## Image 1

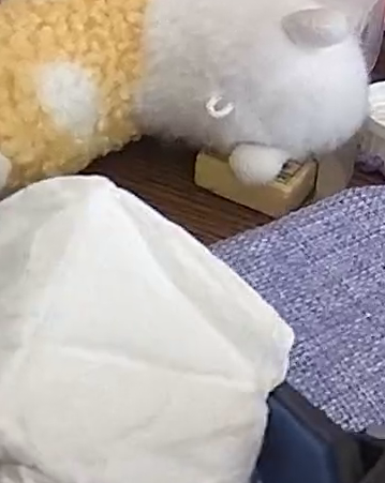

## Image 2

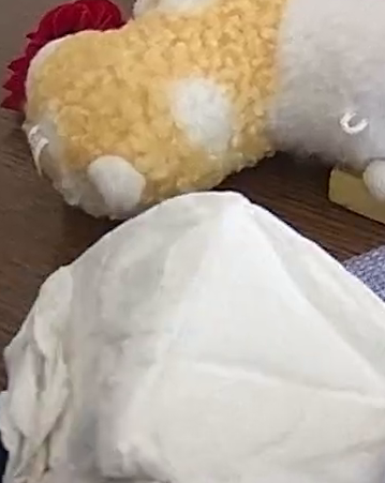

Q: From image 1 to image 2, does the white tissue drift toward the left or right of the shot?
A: Right
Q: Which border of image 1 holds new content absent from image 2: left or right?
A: Right
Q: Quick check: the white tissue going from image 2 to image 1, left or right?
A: Left
